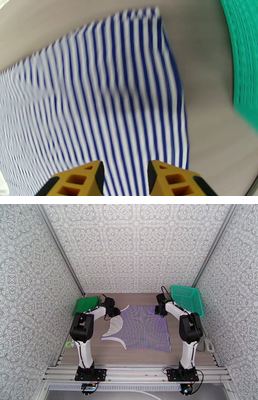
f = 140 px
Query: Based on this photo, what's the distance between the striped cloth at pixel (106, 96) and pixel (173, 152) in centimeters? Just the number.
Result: 9.6
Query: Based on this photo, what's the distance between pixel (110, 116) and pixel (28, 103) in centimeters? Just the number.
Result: 11.2
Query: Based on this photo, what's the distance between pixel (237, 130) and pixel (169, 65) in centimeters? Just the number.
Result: 13.5
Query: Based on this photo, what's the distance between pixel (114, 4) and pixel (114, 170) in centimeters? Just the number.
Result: 19.2
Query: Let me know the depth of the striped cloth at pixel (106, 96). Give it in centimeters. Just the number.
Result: 13.5
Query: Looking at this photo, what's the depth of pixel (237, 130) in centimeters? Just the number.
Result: 13.3
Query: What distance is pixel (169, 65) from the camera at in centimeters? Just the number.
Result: 13.0
